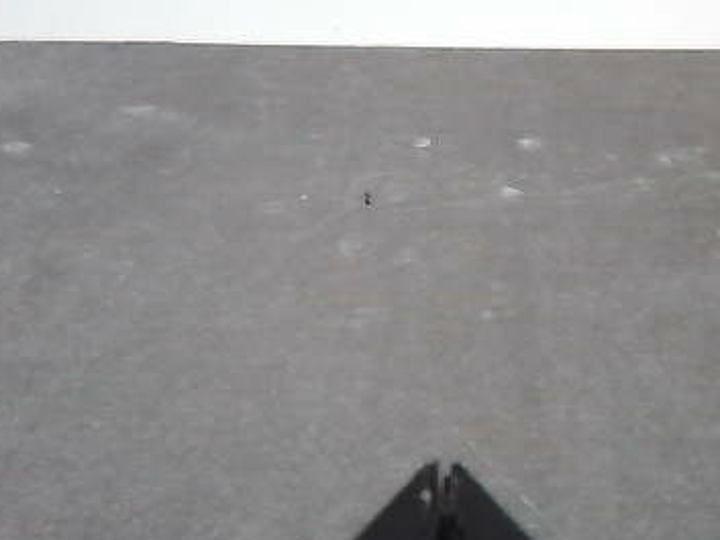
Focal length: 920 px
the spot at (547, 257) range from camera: 43.3 cm
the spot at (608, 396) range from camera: 33.8 cm
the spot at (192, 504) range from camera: 29.7 cm
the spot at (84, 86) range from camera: 65.9 cm
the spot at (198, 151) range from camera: 55.5 cm
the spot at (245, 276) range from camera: 42.4 cm
